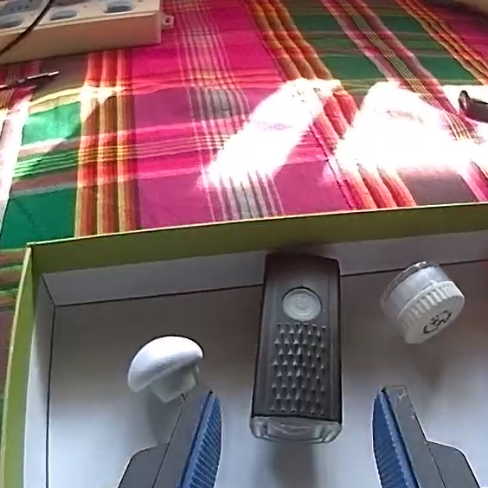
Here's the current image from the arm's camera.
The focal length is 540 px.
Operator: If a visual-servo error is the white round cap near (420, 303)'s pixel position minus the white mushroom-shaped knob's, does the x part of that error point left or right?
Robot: right
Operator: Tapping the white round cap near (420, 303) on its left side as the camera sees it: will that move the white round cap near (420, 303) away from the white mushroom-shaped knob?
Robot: yes
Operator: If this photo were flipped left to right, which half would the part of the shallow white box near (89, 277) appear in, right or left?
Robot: right
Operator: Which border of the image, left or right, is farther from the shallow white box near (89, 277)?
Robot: right
